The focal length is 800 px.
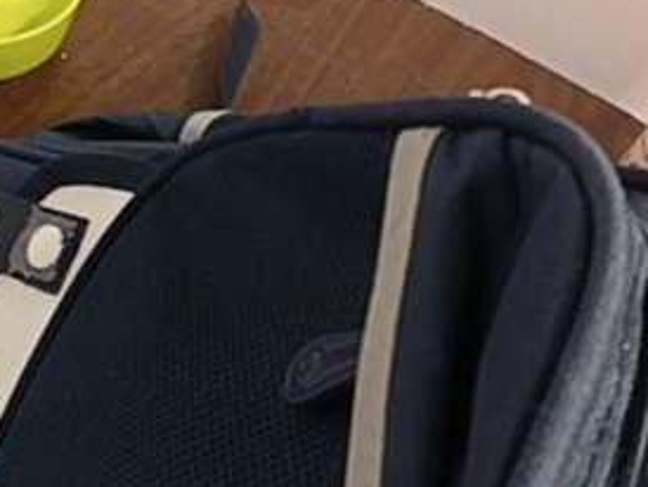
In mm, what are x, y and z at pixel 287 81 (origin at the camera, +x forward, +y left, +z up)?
(506, 24, 104)

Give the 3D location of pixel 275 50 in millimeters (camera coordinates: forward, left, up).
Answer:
(523, 34, 129)

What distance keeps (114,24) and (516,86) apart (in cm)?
29.0

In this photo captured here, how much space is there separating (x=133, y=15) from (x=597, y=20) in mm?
362

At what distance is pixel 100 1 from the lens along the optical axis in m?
0.510

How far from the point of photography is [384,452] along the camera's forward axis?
0.305ft

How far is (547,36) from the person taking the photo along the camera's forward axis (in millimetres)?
639

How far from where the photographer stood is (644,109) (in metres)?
0.642

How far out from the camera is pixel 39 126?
0.436 meters

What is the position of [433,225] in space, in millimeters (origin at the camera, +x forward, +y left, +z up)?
(109, -15, 2)

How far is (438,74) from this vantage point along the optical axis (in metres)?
0.554

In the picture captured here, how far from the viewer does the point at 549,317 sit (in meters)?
0.092

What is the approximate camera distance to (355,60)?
538mm

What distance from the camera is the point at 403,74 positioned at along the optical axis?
54.2 centimetres

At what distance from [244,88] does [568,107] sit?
0.809 ft
